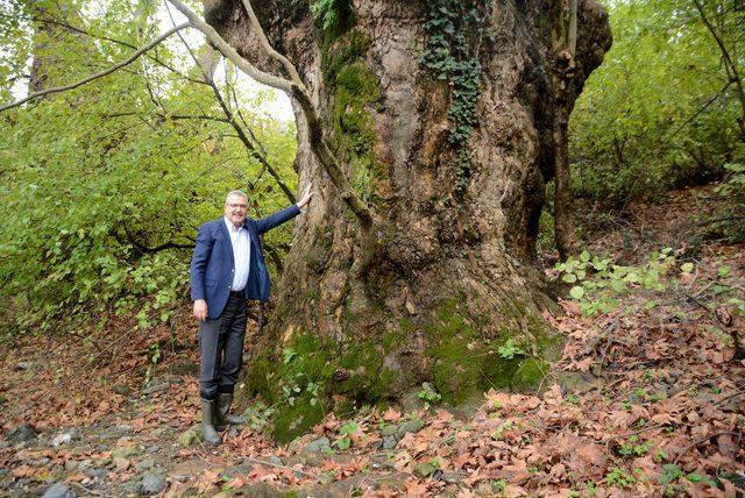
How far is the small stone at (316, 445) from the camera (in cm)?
377.0
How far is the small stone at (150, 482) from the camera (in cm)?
347.4
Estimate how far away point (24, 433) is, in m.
4.688
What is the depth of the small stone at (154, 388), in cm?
581.6
